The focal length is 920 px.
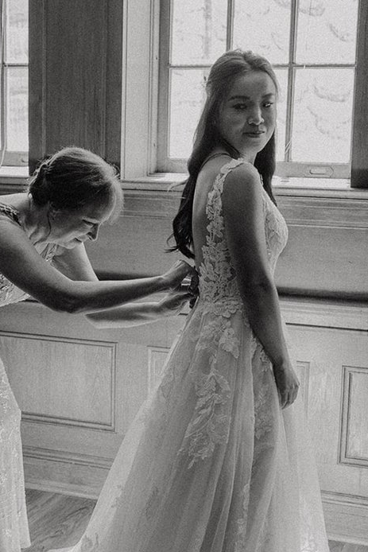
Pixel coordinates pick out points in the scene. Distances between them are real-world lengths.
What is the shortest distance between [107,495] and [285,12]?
211 centimetres

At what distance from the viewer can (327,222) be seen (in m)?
3.42

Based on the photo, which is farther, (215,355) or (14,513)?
(14,513)

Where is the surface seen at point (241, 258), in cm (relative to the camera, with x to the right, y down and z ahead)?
(15, -5, 239)

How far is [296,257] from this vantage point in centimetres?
349

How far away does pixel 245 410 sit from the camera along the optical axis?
8.00 ft

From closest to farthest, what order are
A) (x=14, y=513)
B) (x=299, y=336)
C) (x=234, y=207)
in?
(x=234, y=207)
(x=14, y=513)
(x=299, y=336)

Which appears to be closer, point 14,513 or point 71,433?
point 14,513

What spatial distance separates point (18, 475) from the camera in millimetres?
2992

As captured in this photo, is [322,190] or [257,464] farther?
[322,190]

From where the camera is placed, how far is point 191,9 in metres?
3.86

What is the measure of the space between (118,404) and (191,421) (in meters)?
1.42

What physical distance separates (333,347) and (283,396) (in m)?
1.02

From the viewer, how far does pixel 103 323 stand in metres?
2.94

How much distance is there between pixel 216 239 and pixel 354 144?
1.22m

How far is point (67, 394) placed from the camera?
3895 millimetres

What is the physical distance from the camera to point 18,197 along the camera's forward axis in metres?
2.84

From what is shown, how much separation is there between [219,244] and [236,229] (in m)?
0.08

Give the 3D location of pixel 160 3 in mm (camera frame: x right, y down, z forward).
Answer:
(-98, -1143, 3866)

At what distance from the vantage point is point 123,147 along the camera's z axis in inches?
147

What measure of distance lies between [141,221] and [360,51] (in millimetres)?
1070

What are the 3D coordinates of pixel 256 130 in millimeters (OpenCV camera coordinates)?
(197, -397, 2509)

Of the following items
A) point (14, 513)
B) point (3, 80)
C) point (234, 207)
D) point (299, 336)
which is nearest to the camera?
point (234, 207)
